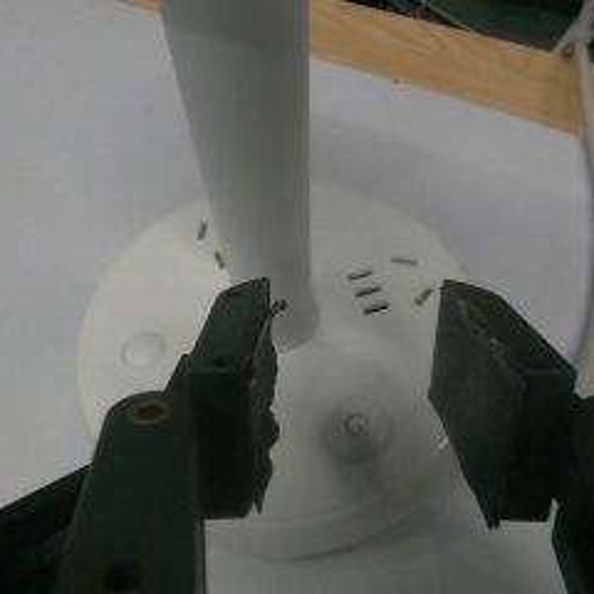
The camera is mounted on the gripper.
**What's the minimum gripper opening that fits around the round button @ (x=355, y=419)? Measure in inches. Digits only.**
0.6

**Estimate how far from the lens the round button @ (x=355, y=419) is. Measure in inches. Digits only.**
5.3

